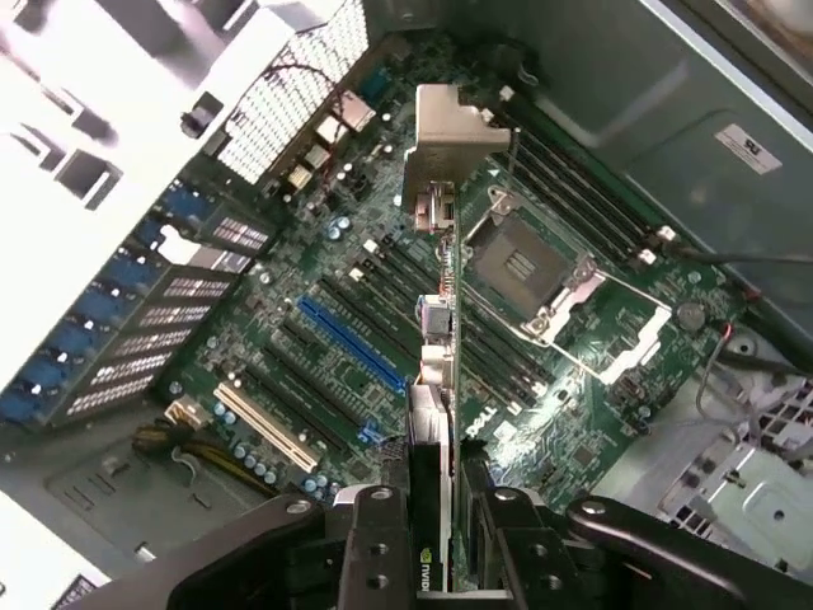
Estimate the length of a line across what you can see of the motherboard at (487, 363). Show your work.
Real size ≈ 29.4 cm
Edge pixels: (285, 198), (611, 465)
Size in pixels = sqrt((611 - 285)^2 + (465 - 198)^2) = 421 px
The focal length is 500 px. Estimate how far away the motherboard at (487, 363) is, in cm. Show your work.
Depth = focal length * real size / size in pixels = 500 * 29.4 / 421 = 34.9 cm
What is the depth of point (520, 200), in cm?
34.7
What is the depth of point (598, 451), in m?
0.350
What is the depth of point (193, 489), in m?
0.301
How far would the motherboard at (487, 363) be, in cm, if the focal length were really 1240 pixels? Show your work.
Depth = focal length * real size / size in pixels = 1240 * 29.4 / 421 = 86.6 cm
